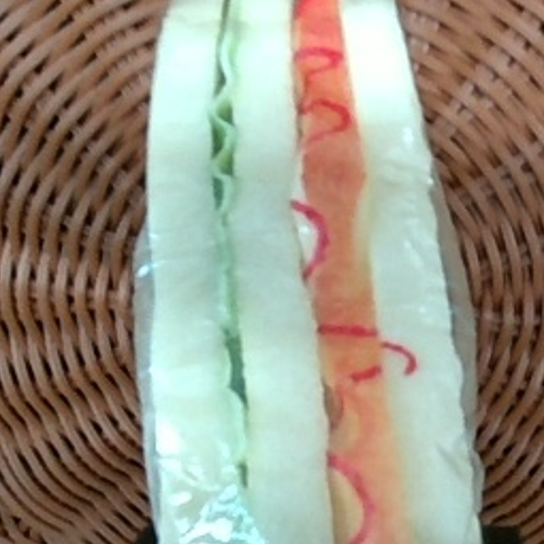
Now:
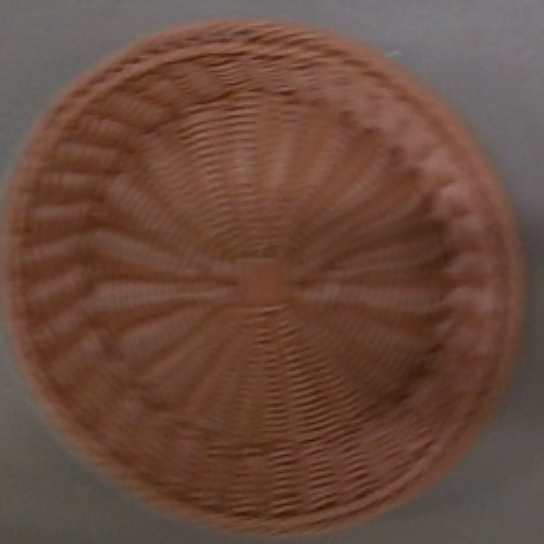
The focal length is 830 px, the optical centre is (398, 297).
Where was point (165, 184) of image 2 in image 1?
[101, 5]
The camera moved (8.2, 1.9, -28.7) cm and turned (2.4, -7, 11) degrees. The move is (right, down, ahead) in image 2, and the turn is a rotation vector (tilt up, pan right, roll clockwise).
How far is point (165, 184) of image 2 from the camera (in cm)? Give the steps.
In image 1: (101, 5)
Lens distortion: small
Corrected for the turn = (101, 5) rotated by (-2.4, 7, -11) degrees = (170, 103)
Shift in y = 103 - 184 = -81 px
Pixels from centre = 103 - 297 = -194 px
Depth = (focal length · move down - pixels from centre · move ahead) / shift = (830 · 1.9 - (-194) · (-28.7)) / (-81) = (1577 - 5567.8) / (-81) = -3990.8 / (-81) = 49.3 cm
